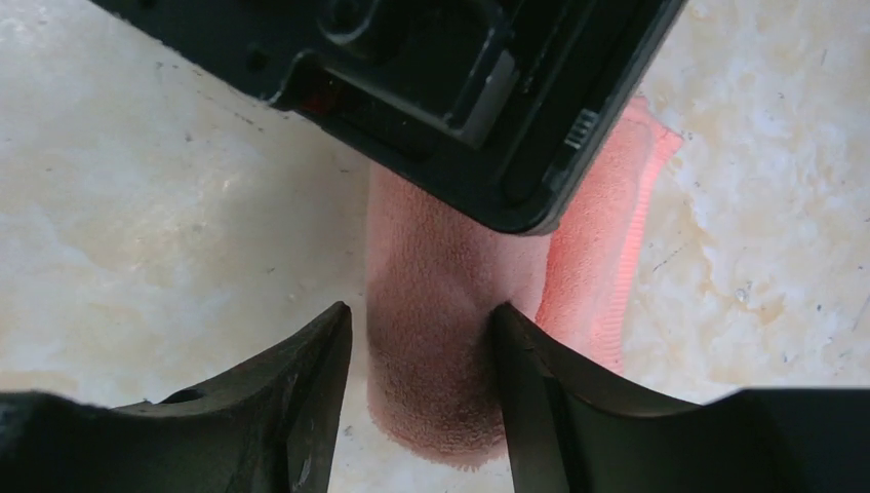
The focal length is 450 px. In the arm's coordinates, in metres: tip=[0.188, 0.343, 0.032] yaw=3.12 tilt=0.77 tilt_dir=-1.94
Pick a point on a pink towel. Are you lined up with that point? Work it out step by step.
Pink towel: pixel (448, 267)
Going straight down, the gripper lands at: (423, 310)
Gap right in the image ≈ 0.000 m
Gap up in the image ≈ 0.018 m
Image right, in the arm's axes = (cos(yaw), sin(yaw)) = (cos(3.12), sin(3.12)) = (-1.000, 0.022)
Image up, in the arm's axes = (-sin(yaw), cos(yaw)) = (-0.022, -1.000)
Move = gap right × image right + gap up × image up = 0.000 × (-1.000, 0.022) + 0.018 × (-0.022, -1.000) = (0.000, -0.018) m
New position = tip + move = (0.188, 0.343) + (0.000, -0.018) = (0.188, 0.325) m
Distance to move = √(0.000² + (-0.018)²) = 0.018 m
Lined up (within 0.02 m)? 0.018 < 0.02, so yes
